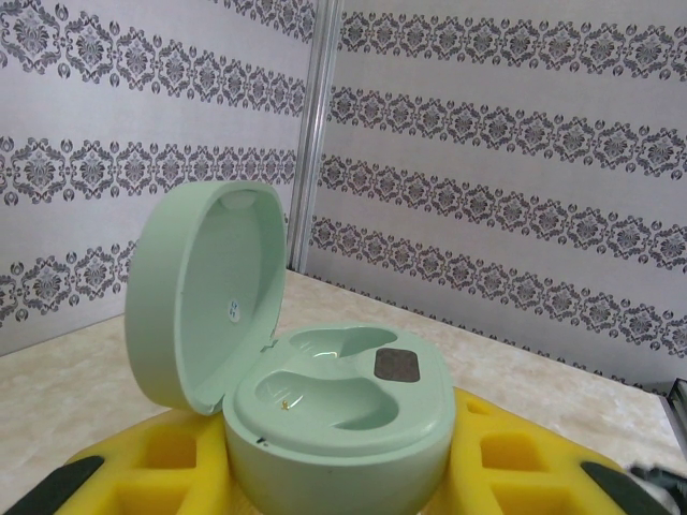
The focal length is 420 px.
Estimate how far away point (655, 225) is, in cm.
64.5
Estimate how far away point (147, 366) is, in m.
0.061
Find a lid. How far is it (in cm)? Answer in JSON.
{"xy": [199, 290], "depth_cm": 8.0}
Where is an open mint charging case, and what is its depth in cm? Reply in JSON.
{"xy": [322, 402], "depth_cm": 7.6}
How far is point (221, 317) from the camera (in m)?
0.089
